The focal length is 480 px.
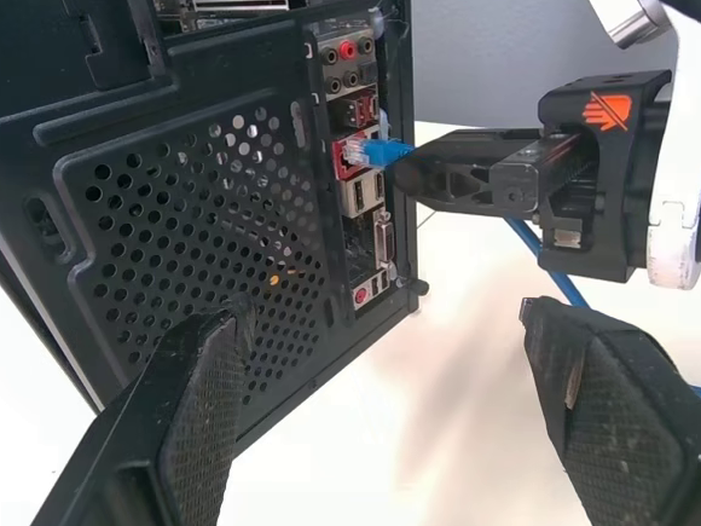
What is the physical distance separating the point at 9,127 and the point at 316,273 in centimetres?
13.8

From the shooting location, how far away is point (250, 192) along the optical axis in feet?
0.624

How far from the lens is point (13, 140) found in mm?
130

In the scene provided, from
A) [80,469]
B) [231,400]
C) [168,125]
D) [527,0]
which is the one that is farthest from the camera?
[527,0]

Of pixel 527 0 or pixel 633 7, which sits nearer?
pixel 633 7

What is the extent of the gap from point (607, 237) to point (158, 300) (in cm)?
15.4

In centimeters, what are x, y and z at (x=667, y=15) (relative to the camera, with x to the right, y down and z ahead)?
(7.7, -6.0, 11.4)

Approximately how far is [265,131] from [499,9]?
0.632 m

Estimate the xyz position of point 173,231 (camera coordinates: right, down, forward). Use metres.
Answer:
(-0.064, -0.011, 0.171)

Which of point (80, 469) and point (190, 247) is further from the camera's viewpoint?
point (190, 247)

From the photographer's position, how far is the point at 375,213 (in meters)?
0.258

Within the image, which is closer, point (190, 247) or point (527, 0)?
point (190, 247)

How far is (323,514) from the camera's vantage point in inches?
8.19

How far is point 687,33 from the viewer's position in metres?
0.109

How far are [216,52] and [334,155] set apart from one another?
0.242ft

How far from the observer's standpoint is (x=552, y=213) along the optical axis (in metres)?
0.152

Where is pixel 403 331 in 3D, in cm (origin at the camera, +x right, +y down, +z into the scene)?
(3.4, 4.5, 30.4)

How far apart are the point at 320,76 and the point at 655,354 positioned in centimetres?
16.7

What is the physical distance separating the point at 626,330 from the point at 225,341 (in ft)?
0.219

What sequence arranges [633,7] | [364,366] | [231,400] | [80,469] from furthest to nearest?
[364,366] → [633,7] → [231,400] → [80,469]

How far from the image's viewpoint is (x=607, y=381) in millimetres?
69

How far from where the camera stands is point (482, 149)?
169mm

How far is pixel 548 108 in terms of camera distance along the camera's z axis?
142 millimetres
